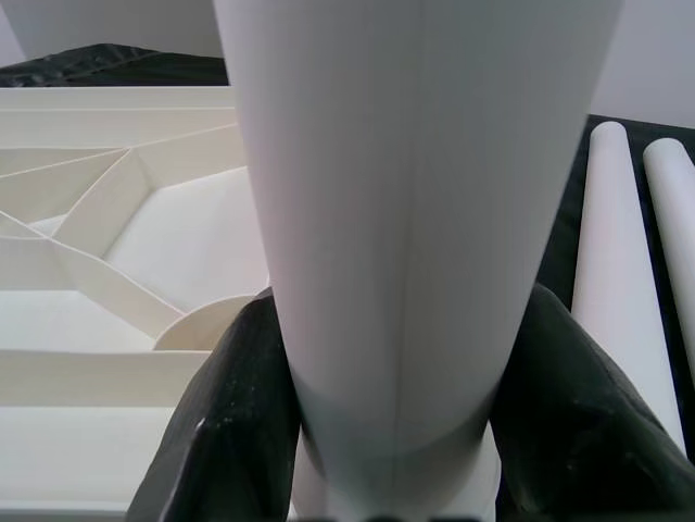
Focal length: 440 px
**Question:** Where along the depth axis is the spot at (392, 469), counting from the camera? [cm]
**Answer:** 6.9cm or so.

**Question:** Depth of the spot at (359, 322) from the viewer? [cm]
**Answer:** The camera is 5.4cm from the spot at (359, 322).

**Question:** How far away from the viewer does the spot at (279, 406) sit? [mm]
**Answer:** Maybe 62mm.

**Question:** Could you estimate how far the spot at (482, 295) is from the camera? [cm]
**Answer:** Looks like 5.4cm.

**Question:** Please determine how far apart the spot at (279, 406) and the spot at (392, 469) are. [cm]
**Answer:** 2.2cm

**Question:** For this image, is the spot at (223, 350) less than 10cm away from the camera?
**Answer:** yes

